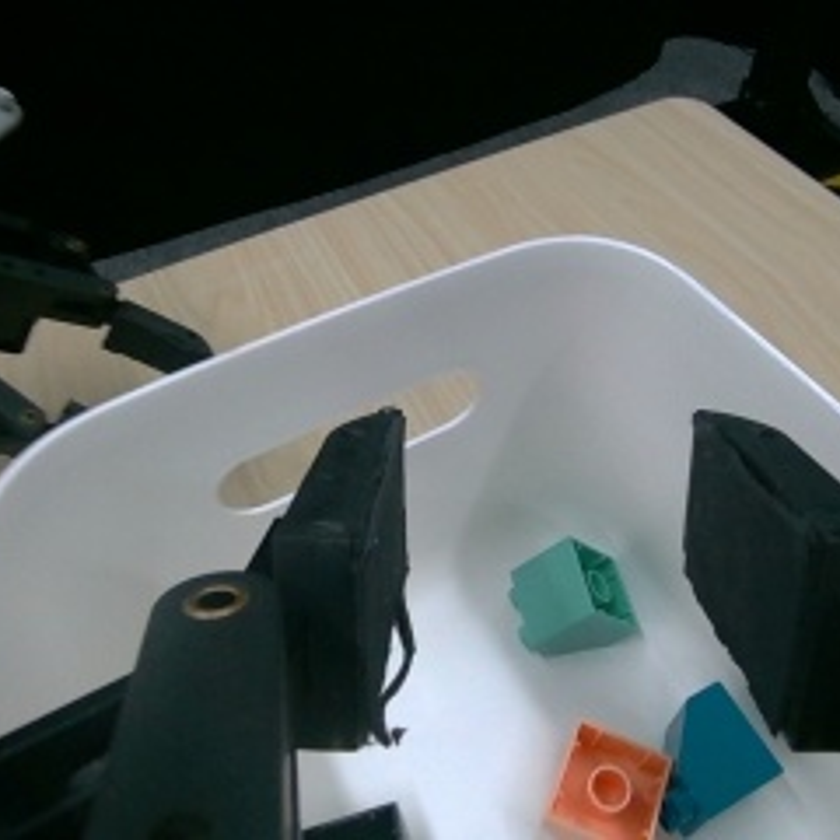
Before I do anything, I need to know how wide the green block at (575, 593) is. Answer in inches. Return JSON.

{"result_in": 1.6}

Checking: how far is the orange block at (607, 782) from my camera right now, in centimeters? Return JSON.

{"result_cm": 23.6}

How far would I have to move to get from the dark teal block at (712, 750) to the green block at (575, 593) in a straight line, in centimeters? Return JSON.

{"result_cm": 6.5}

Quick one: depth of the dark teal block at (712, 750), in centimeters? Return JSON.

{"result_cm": 23.1}

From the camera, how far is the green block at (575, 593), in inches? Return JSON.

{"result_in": 10.4}

